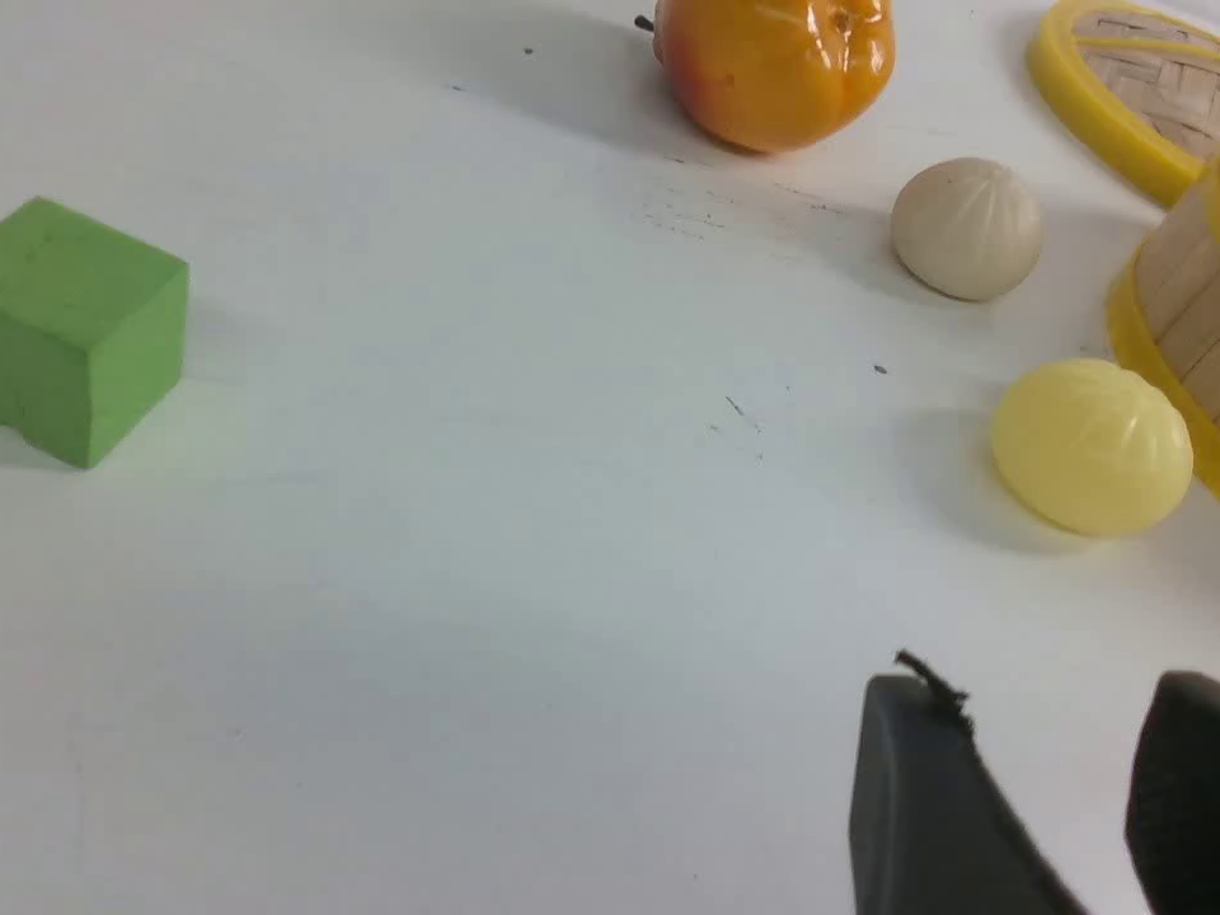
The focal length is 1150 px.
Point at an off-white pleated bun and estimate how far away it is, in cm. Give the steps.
Location: (969, 230)
Endpoints: (915, 176), (1020, 281)
Size in the image = √((1020 - 915)² + (281 - 176)²) = 148 px
True size ≈ 5.0 cm
Depth = focal length × true size / size in the image = 1150 × 5.0 / 148 = 38.9 cm
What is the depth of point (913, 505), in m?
0.317
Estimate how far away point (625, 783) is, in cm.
23.0
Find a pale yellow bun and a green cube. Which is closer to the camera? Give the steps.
Pale yellow bun: pixel (1091, 445), depth ≈ 30.9 cm
Green cube: pixel (60, 328), depth ≈ 21.7 cm
Comparison: 21.7 < 30.9
Answer: green cube
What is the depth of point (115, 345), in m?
0.225
